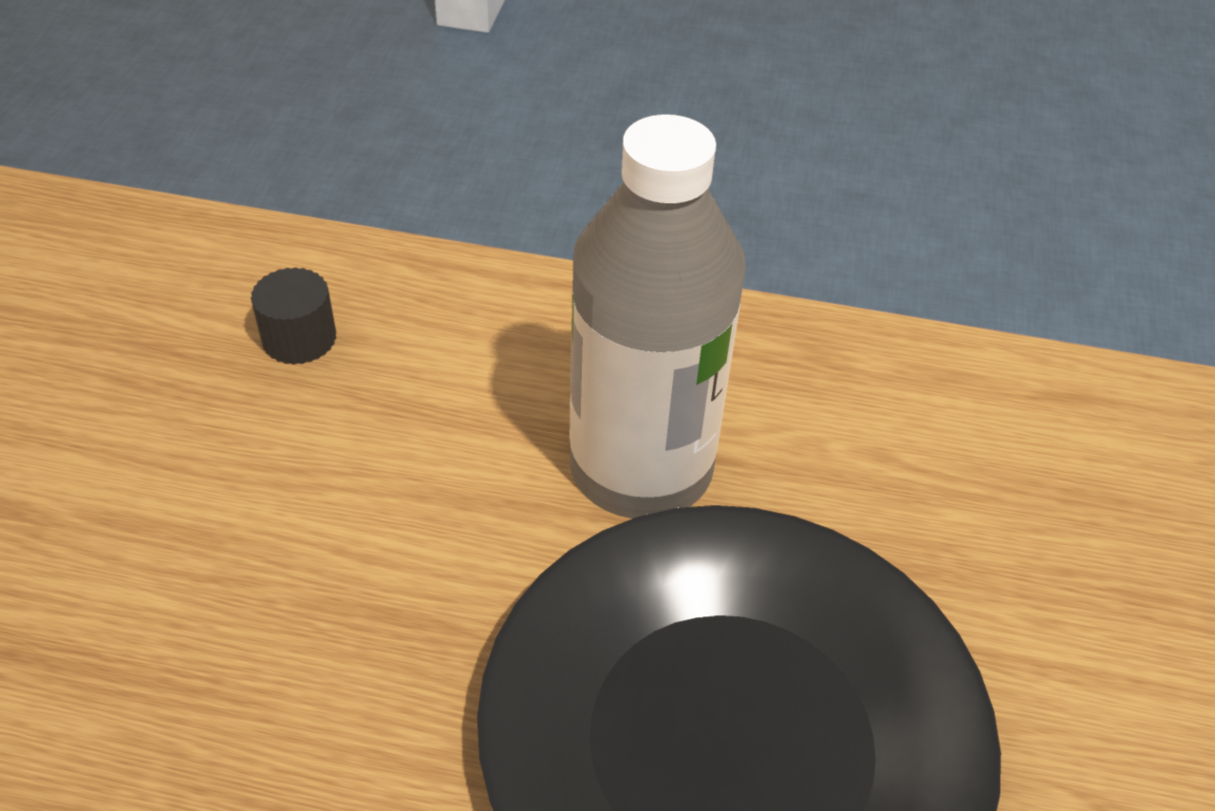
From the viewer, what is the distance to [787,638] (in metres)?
0.463

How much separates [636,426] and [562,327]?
127 millimetres

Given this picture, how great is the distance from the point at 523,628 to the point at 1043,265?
63.86 inches

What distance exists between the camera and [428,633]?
46.4 centimetres

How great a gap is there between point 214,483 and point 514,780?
189mm

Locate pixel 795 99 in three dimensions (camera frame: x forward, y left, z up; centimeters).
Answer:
(214.9, -32.8, 53.3)

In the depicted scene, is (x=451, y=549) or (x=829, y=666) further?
(x=451, y=549)

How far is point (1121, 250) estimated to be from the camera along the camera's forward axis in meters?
1.910

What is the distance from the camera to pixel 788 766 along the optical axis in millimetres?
429

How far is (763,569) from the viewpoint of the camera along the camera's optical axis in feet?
1.555

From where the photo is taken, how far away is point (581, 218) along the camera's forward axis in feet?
6.284

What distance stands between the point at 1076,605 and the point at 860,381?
13.6cm

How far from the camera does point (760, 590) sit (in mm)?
472

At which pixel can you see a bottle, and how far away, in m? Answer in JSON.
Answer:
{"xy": [653, 326], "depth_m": 0.420}

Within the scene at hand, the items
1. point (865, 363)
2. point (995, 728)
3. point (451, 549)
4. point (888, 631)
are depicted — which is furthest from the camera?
point (865, 363)

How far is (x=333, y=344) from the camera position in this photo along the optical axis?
0.562 meters

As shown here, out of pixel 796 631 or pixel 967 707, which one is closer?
pixel 967 707

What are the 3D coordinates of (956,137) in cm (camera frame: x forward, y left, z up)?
(209.1, -59.2, 45.5)
